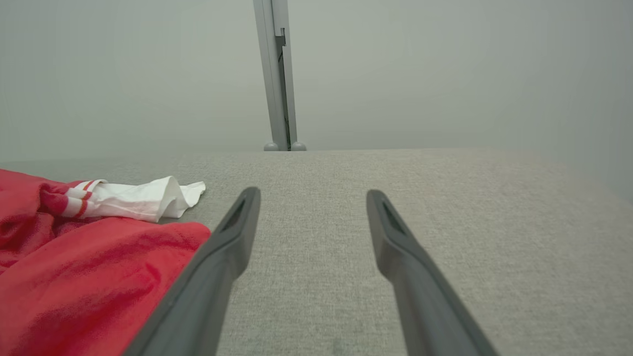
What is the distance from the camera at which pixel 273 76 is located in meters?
0.610

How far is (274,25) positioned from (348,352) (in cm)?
59.4

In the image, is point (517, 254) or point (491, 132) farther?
point (491, 132)

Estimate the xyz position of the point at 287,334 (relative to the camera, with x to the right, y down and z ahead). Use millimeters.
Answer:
(-18, 95, 160)

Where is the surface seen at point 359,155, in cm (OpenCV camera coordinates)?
(6.0, -3.3, 37.9)

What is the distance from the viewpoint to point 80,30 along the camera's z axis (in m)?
0.569

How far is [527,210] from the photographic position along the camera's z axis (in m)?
0.252

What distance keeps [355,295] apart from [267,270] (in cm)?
6.6

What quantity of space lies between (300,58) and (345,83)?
112 mm

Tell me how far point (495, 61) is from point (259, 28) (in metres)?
0.499

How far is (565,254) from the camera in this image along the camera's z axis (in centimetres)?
20.4

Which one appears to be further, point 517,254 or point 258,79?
point 258,79

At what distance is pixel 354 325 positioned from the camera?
164 millimetres

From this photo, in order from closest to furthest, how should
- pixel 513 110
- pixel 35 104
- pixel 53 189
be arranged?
pixel 53 189 → pixel 513 110 → pixel 35 104

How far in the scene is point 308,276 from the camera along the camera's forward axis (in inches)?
7.63

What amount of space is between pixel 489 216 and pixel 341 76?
0.449 meters

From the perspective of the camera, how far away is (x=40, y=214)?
0.530 ft

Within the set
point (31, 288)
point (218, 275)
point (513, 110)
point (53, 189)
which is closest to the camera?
point (218, 275)

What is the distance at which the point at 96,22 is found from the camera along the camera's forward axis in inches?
22.01

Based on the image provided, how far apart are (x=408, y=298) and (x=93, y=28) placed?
798 millimetres

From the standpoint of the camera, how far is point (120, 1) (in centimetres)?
53.6

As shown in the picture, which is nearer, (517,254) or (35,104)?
(517,254)

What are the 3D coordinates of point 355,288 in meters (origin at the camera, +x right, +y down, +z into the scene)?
(0.027, 0.076, 0.185)
